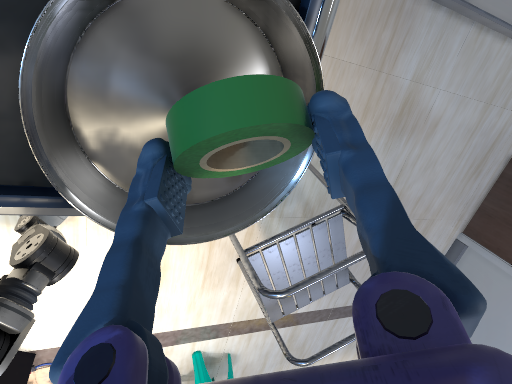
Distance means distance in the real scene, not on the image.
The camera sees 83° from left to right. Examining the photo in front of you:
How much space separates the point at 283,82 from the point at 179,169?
56 millimetres

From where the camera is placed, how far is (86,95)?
153mm

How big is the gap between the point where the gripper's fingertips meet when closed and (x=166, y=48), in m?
0.072

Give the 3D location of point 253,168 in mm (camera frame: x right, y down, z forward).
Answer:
(-1, -12, 151)

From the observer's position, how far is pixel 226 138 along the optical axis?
0.339 ft

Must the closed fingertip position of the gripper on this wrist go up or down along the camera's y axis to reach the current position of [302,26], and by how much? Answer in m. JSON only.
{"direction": "up", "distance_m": 0.061}

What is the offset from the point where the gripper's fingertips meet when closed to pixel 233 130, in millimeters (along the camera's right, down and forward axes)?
(-2, 1, -36)

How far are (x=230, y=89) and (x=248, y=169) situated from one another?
0.056 metres

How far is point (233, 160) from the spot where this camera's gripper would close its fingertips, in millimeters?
13

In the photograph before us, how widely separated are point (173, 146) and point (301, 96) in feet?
0.178

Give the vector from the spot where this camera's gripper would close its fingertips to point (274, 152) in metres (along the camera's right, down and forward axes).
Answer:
(0.014, 0.003, 0.005)

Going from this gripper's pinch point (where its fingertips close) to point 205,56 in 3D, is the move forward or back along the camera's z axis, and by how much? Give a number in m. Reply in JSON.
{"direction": "forward", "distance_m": 0.029}

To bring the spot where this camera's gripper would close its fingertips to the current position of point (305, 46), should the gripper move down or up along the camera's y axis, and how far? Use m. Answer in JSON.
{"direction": "up", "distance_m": 0.054}

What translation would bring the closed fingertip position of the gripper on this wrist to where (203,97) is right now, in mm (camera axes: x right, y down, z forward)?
(-13, -11, -32)

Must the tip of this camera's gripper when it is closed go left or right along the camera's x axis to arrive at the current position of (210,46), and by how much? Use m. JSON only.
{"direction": "left", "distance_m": 0.020}

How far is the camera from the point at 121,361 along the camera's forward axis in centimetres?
6.1

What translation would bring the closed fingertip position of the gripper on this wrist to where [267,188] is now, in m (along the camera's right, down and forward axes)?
(0.013, 0.019, 0.067)

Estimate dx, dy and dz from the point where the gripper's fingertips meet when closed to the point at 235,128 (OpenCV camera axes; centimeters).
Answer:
(-0.2, 0.0, -3.6)

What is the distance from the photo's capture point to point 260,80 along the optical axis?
102 millimetres

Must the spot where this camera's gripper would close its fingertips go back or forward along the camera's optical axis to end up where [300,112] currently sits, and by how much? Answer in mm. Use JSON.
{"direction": "back", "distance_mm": 24}
